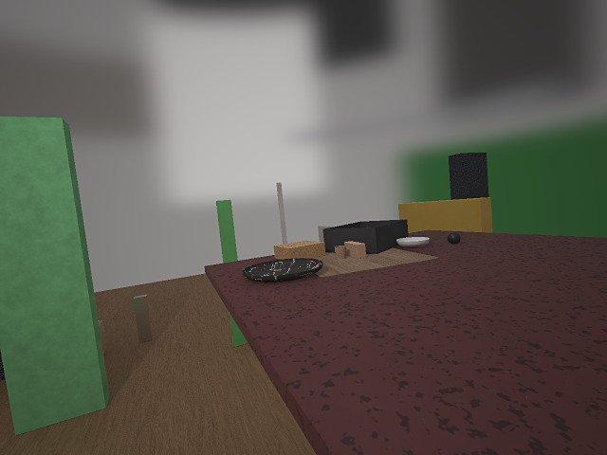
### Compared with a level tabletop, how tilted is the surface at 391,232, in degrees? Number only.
90

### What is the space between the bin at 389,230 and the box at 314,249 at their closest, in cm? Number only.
3

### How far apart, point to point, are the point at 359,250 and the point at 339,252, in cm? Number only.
6

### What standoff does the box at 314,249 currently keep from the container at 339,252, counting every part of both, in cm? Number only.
7

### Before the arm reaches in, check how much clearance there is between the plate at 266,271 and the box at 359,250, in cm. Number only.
14

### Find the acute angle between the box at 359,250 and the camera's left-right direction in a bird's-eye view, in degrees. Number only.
72

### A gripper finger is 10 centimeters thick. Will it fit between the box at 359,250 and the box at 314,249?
no

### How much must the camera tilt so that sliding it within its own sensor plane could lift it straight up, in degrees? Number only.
4

